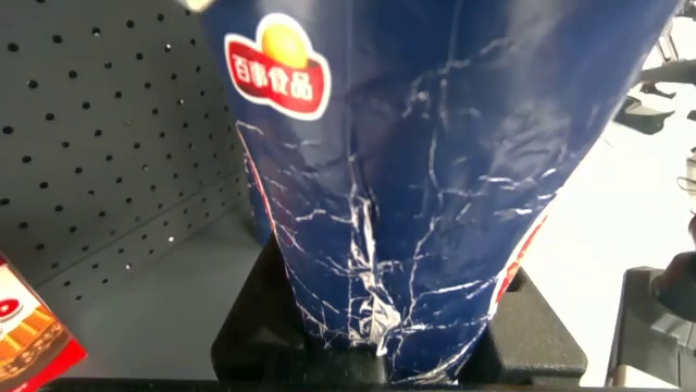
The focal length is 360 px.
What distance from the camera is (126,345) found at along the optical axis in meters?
0.325

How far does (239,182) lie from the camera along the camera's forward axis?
0.441 meters

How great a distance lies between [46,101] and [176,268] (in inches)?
7.92

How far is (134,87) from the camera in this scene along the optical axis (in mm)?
291

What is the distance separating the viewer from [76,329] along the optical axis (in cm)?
33.0

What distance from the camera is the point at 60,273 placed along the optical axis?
1.026 ft

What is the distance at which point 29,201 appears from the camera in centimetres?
26.9

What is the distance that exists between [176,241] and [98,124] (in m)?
0.159

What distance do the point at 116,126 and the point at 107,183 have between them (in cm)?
5.1

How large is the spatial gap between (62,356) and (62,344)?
13 mm

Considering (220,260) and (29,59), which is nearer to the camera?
(29,59)

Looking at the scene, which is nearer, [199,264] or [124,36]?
[124,36]

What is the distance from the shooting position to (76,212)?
30.1cm

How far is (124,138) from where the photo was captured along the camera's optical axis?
0.305 meters

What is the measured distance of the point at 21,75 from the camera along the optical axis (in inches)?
9.10

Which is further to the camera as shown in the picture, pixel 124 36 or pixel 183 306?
pixel 183 306

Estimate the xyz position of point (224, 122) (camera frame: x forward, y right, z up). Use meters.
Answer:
(0.381, -0.126, 0.082)

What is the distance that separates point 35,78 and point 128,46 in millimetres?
64

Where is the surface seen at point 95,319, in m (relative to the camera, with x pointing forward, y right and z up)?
(0.338, -0.231, -0.109)

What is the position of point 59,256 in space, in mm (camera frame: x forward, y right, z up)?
(306, -239, -46)

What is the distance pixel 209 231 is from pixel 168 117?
155mm
